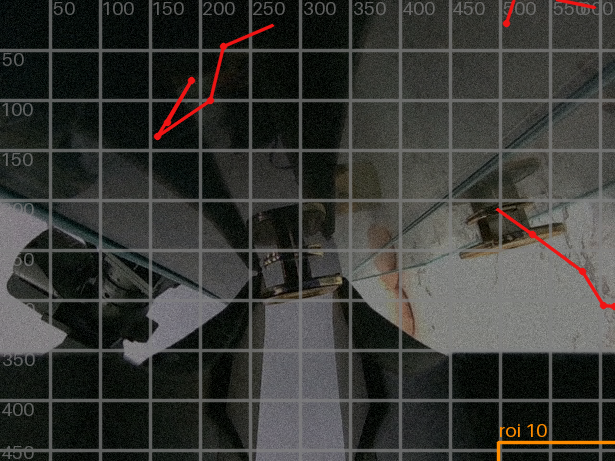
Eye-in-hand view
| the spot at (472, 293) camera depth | 25.6 centimeters |
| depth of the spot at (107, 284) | 33.4 centimeters |
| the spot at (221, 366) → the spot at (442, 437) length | 4.0 centimeters |
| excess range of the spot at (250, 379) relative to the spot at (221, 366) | 2.4 centimeters |
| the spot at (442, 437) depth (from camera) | 3.8 centimeters |
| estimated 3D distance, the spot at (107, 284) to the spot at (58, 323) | 6.2 centimeters |
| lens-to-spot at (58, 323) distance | 34.1 centimeters |
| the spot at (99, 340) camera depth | 35.4 centimeters |
